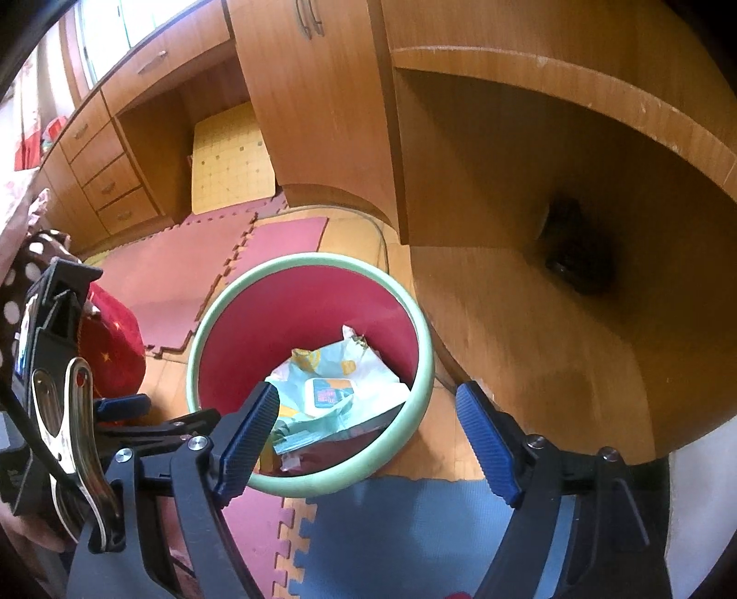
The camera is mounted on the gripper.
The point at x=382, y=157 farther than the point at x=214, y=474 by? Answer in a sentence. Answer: That's about 14.4 in.
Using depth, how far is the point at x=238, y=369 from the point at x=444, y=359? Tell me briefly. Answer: Just about 10.9 in.
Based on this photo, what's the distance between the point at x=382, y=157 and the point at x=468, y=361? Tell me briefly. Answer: About 13.7 in.
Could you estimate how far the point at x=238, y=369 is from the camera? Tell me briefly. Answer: Maybe 12.5 in.
